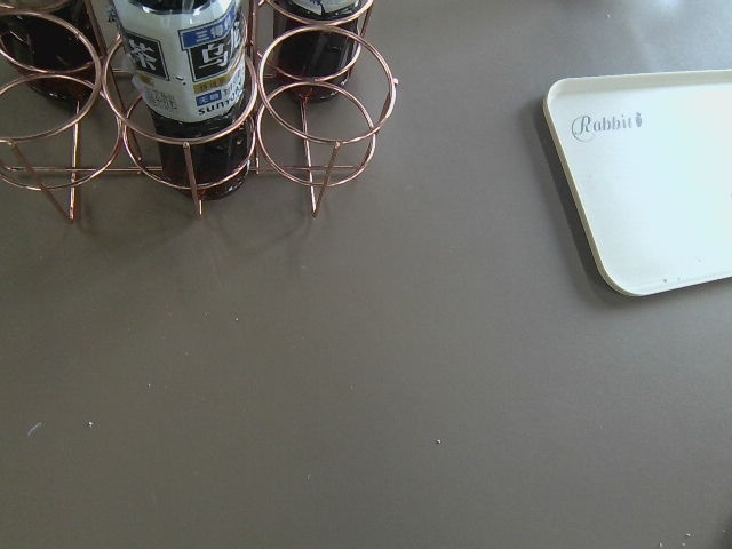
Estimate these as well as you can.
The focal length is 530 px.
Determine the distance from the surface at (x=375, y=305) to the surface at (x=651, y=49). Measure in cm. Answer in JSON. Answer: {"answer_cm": 43.2}
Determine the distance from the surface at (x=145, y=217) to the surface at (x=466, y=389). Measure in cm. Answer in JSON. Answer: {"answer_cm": 27.7}
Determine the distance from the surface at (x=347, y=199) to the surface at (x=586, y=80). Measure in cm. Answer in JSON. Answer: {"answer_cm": 28.0}
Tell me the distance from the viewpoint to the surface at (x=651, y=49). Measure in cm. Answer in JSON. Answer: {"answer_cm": 57.4}
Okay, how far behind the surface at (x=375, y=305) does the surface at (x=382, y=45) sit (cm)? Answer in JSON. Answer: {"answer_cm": 7.4}
